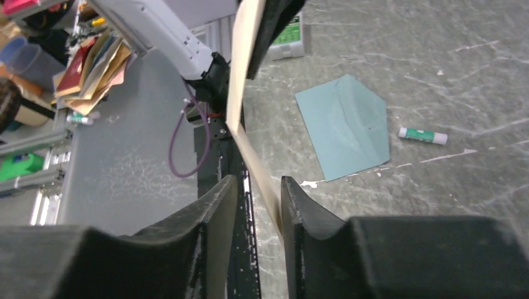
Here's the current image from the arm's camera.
the envelope located at (342, 108) breadth: 15.9 centimetres.
nearer to lens (the green-and-white glue stick located at (427, 136) / the envelope located at (342, 108)): The green-and-white glue stick.
